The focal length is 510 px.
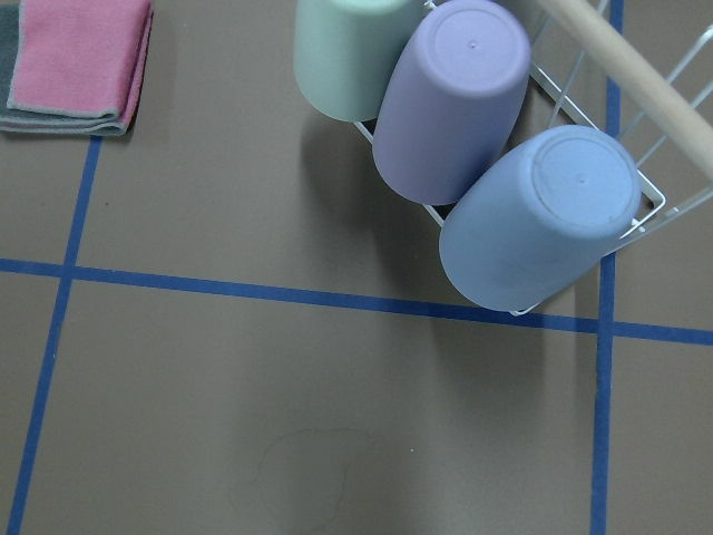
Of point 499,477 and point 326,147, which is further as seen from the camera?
point 326,147

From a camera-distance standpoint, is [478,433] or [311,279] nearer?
[478,433]

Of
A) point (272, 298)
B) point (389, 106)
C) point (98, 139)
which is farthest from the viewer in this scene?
point (98, 139)

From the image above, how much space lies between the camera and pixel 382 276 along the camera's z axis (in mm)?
376

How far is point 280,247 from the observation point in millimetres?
386

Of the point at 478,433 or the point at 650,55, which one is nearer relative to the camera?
the point at 478,433

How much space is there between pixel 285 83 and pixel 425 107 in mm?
201

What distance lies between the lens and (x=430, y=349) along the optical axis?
36.4 cm

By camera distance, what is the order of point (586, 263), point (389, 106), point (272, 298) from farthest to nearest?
point (272, 298) > point (389, 106) > point (586, 263)

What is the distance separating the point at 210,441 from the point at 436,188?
9.34 inches

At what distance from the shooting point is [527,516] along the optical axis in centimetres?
34.0

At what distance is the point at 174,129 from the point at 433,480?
12.95 inches

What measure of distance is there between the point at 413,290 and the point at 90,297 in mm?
246

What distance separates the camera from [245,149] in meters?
0.403

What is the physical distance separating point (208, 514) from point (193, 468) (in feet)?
0.107

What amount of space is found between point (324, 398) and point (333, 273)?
9.0cm

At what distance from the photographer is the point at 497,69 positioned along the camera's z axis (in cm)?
22.9

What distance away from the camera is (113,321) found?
15.29 inches

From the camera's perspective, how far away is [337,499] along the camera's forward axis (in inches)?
13.87

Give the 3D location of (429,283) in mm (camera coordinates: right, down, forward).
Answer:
(53, 13, 372)

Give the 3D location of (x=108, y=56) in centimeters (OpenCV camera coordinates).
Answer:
(-19.9, -16.8, 41.0)

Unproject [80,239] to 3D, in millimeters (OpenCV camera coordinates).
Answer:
(-216, -21, 402)

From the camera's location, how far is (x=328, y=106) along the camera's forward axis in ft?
1.086
